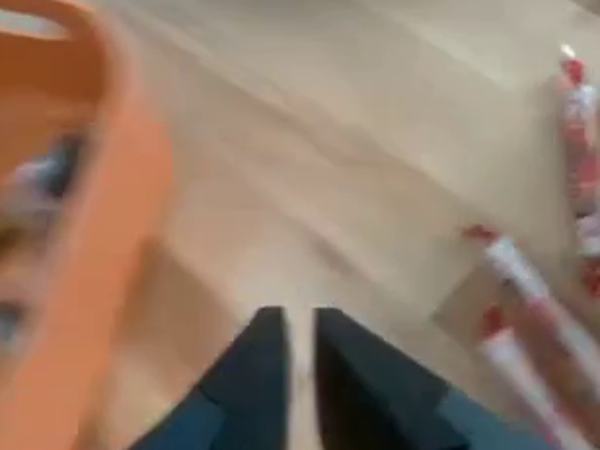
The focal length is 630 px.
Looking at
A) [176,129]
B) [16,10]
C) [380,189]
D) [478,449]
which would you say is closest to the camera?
[478,449]

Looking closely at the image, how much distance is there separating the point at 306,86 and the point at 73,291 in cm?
13.0

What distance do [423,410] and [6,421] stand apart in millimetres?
166

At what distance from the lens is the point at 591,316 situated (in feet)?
0.747

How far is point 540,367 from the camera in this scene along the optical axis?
226 mm

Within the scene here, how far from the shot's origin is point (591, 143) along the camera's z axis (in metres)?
0.236

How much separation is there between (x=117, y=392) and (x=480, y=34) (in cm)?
20.7

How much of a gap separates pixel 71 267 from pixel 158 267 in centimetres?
6.4

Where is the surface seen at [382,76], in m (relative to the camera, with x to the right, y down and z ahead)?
(0.034, -0.061, 0.266)

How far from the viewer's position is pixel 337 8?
27.8cm

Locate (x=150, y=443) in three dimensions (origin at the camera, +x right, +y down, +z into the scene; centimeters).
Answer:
(-1.5, 2.1, 6.1)

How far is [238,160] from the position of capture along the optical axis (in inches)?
10.58

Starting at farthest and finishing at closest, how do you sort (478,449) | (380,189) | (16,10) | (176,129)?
(176,129)
(380,189)
(16,10)
(478,449)

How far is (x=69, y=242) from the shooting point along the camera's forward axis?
0.194 metres

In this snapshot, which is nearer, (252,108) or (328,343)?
(328,343)

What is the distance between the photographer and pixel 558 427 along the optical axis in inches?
8.52

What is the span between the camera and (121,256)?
239 millimetres

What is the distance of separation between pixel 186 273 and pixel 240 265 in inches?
0.93

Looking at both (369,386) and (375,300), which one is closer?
(369,386)

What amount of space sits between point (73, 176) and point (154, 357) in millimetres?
90

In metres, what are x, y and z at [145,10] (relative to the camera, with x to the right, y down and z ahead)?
(-0.075, -0.103, 0.298)

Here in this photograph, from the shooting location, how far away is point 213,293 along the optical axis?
256 millimetres

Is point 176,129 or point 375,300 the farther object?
point 176,129
